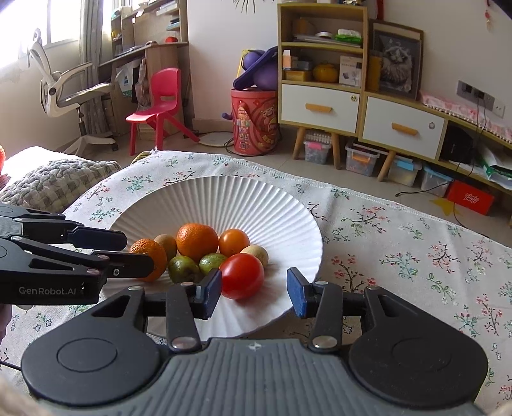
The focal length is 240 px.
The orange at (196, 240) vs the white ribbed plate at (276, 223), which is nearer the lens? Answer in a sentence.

Comparing the orange at (196, 240) and the white ribbed plate at (276, 223), the smaller distance from the camera belongs to the orange.

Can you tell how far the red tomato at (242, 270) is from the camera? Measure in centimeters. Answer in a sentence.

The camera is separated from the red tomato at (242, 270) by 16.6 cm.

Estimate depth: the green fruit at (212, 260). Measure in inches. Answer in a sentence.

The green fruit at (212, 260) sits 7.7 in from the camera.

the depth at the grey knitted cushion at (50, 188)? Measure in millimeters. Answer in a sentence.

Looking through the camera, the grey knitted cushion at (50, 188) is about 311 mm away.

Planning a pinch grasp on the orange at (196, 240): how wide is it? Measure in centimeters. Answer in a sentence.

In reality, the orange at (196, 240) is 3.8 cm wide.

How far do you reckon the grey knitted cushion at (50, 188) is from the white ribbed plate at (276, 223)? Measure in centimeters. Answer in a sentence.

Between the grey knitted cushion at (50, 188) and the white ribbed plate at (276, 223), the distance is 40.0 cm.

